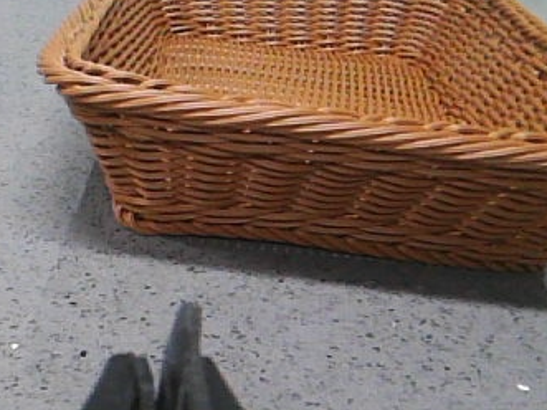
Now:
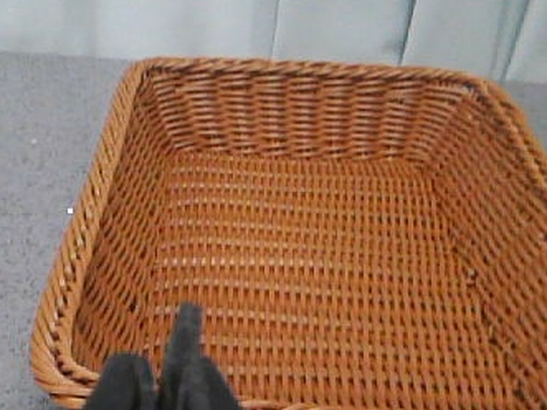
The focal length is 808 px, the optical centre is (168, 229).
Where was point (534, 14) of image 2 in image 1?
out of view
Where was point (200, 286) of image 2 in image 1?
hidden
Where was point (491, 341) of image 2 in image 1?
hidden
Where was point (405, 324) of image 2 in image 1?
hidden
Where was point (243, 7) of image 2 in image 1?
out of view
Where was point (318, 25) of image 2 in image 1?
out of view
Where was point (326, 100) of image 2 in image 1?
out of view
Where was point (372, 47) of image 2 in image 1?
out of view
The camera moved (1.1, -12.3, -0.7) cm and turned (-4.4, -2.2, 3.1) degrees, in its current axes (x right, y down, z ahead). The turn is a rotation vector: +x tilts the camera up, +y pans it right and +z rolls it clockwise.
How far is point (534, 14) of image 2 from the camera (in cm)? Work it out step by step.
In image 1: out of view, so can't triangulate
Depth by eye ≈ 69.9 cm
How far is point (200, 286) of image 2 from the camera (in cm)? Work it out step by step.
In image 1: hidden, so can't triangulate
Depth by eye ≈ 42.3 cm
